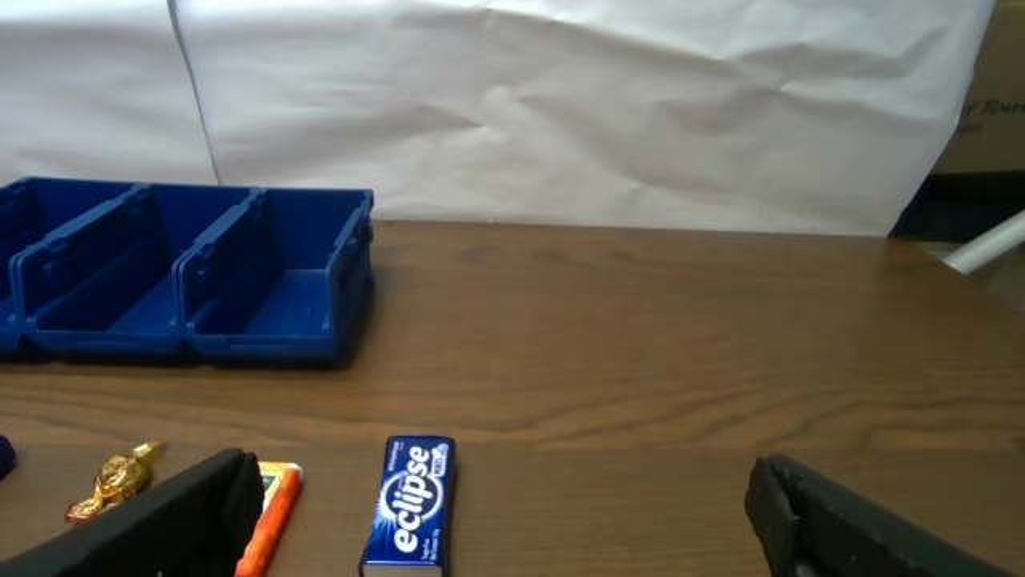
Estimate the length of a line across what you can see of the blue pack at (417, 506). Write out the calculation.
Real size ~ 3.6 cm
Edge pixels: (376, 504), (450, 509)
Apparent size = sqrt((450 - 376)**2 + (509 - 504)**2) = 74 px
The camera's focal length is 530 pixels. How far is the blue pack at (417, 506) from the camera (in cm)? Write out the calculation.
Distance = focal length * real size / apparent size = 530 * 3.6 / 74 = 25.8 cm
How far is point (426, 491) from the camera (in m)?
0.26
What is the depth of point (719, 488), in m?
0.30
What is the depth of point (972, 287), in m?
0.55
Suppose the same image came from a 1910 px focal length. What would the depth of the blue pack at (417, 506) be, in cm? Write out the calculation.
Distance = focal length * real size / apparent size = 1910 * 3.6 / 74 = 92.9 cm
